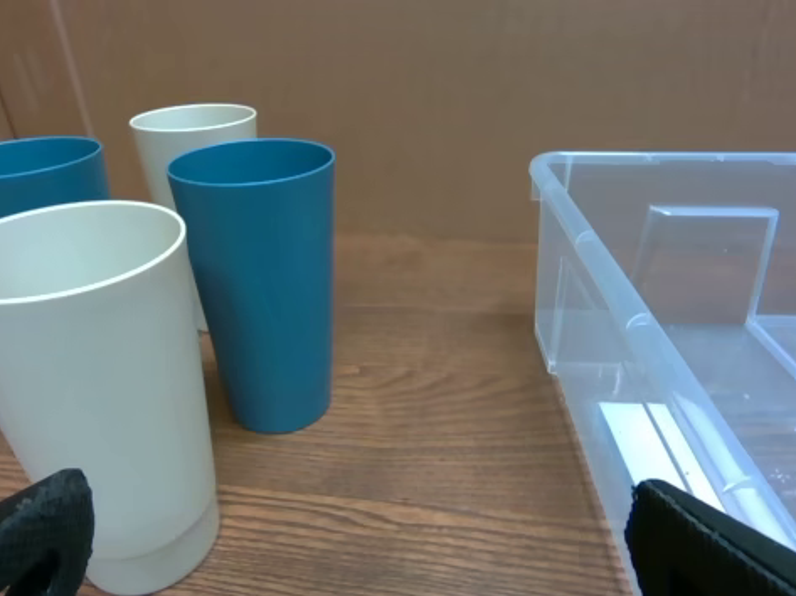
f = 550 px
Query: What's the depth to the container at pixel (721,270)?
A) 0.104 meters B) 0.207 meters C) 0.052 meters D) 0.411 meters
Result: D
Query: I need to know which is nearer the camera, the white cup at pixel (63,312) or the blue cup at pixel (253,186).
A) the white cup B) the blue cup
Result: A
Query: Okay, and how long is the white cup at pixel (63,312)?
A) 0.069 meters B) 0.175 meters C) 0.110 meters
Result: B
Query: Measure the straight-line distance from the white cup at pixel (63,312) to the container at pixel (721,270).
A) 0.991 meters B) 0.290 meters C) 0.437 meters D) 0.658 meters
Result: C
